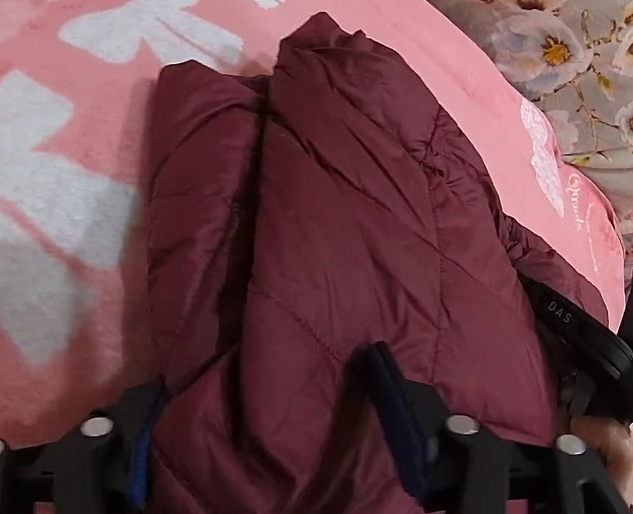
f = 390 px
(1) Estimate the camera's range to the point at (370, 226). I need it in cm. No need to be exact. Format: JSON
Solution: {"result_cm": 14}
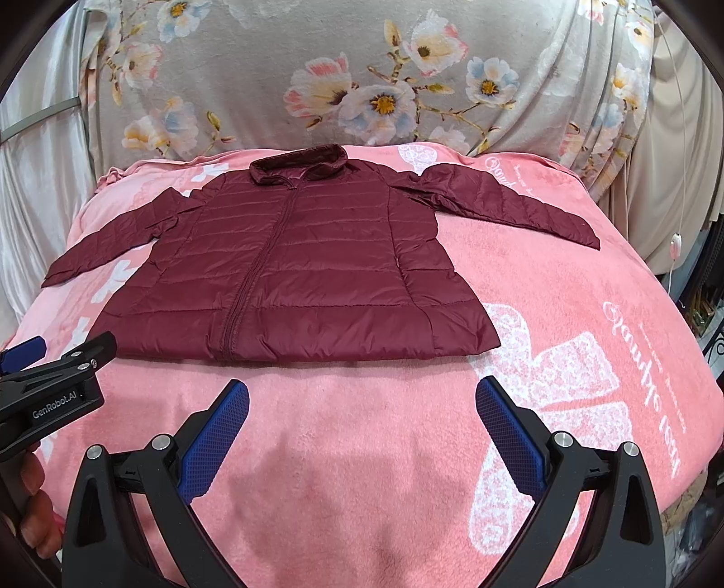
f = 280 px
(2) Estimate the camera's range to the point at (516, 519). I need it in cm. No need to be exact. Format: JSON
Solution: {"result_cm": 15}
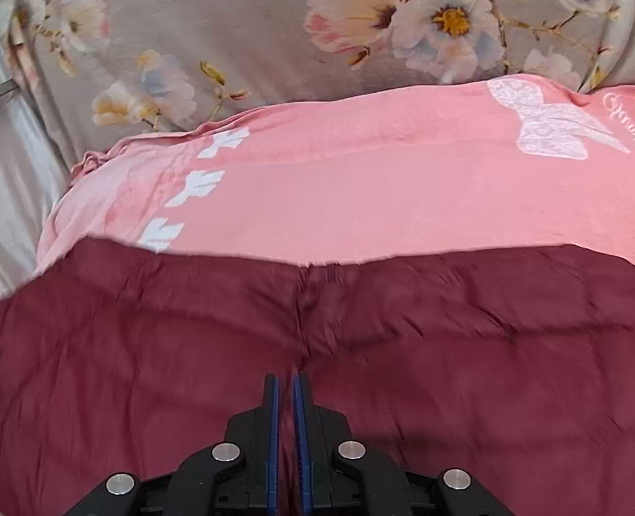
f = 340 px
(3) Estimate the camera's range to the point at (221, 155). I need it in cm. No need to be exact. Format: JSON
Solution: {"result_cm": 62}
